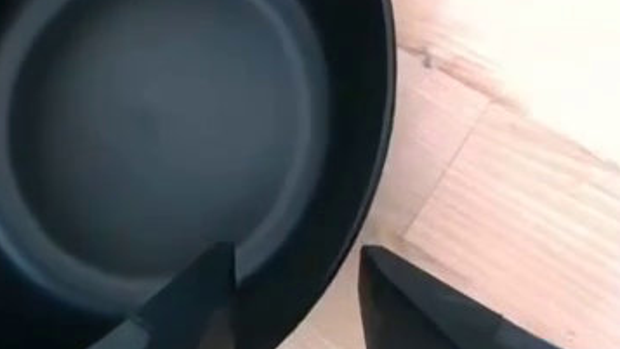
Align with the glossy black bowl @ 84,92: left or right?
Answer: left
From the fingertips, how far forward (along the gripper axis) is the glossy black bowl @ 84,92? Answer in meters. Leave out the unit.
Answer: 0.095
